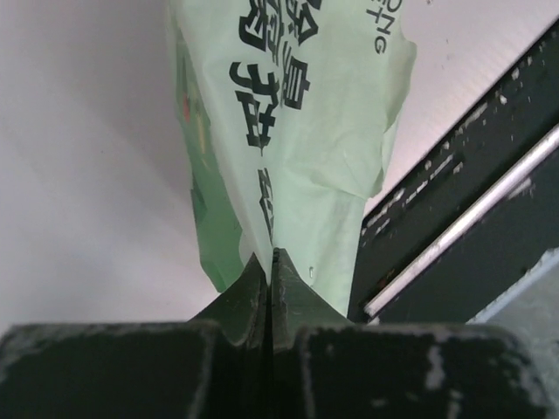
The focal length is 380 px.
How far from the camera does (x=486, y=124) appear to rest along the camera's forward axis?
26.5cm

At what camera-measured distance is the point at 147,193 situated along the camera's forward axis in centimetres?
30.5

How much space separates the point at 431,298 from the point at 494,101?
155 millimetres

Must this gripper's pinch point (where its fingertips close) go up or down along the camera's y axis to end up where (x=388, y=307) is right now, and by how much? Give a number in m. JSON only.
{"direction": "down", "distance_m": 0.063}

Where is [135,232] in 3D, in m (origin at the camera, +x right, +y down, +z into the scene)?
(-0.122, 0.020, 0.317)

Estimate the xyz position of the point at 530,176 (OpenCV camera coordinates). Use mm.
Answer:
(180, -23, 270)

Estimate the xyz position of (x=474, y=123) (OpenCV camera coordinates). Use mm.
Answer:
(138, -61, 265)

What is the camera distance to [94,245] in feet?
1.06

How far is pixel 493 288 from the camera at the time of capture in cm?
29.6

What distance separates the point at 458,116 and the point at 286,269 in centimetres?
21.2

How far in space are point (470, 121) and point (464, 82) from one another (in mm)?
27

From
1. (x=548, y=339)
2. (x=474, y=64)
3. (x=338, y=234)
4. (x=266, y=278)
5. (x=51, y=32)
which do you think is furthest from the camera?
(x=548, y=339)

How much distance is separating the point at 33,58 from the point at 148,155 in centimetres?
11.3

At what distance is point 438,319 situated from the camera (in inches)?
12.15

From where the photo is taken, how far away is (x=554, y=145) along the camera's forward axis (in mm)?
263

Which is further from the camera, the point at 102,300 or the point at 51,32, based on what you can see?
the point at 102,300

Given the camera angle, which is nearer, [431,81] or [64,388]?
[64,388]

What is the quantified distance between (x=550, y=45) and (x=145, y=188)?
30.7 centimetres

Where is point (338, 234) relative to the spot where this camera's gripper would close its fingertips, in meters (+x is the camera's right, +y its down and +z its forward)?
(0.030, -0.007, 0.023)

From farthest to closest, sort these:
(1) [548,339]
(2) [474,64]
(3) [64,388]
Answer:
(1) [548,339] → (2) [474,64] → (3) [64,388]

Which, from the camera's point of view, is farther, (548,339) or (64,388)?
(548,339)

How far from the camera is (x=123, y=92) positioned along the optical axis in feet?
0.93

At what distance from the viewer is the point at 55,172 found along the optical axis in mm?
308

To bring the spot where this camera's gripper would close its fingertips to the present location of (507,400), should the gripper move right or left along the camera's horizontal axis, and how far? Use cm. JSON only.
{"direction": "right", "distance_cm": 2.2}

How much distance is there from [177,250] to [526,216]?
0.27m

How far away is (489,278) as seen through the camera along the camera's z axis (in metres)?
0.29

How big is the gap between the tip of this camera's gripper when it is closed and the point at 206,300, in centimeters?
19.9
